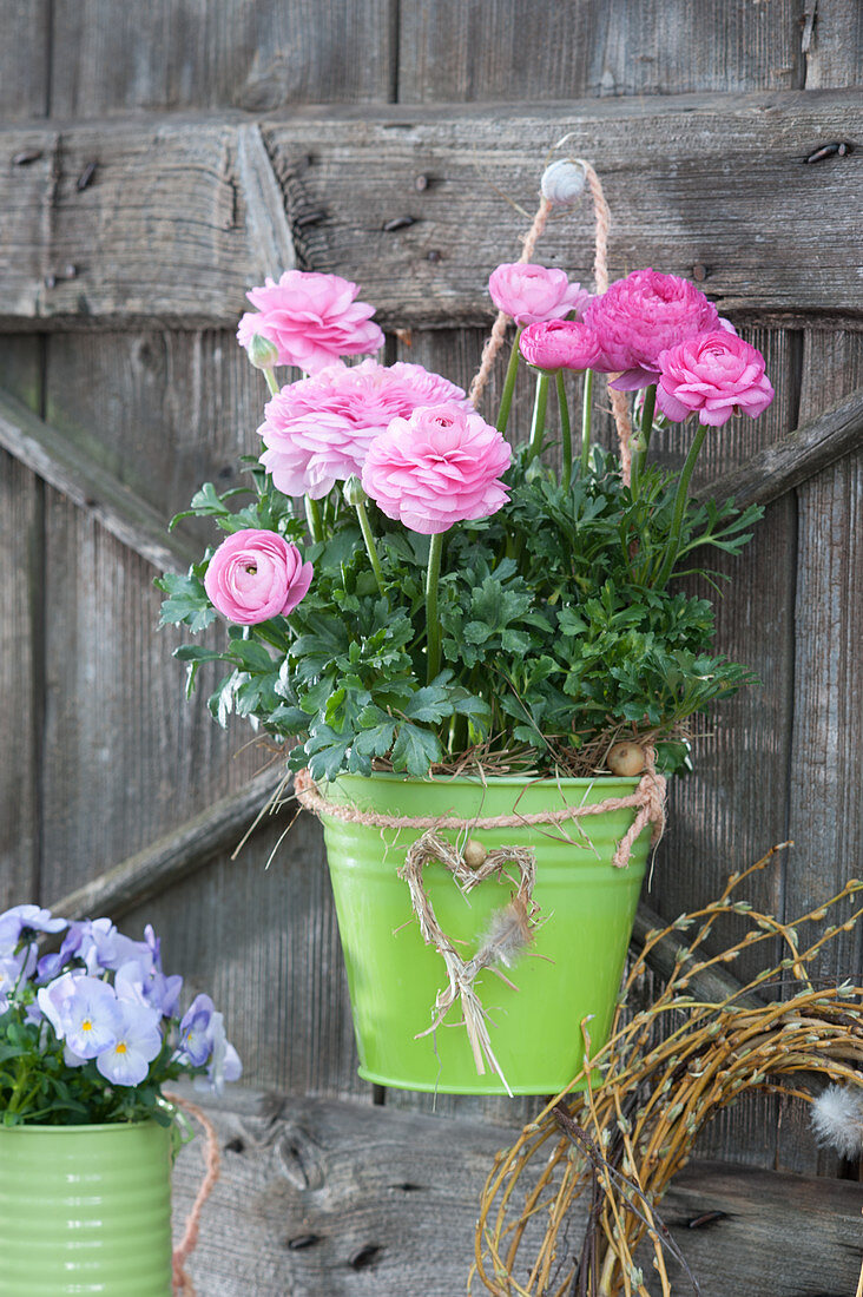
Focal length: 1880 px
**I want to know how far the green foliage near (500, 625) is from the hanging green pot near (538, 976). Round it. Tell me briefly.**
The green foliage near (500, 625) and the hanging green pot near (538, 976) are 6 in apart.

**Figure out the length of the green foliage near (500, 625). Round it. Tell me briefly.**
Measured end to end, the green foliage near (500, 625) is approximately 9 in.

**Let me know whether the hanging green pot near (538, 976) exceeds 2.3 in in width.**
yes

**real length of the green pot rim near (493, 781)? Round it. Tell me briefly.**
The estimated length of the green pot rim near (493, 781) is 5 in.

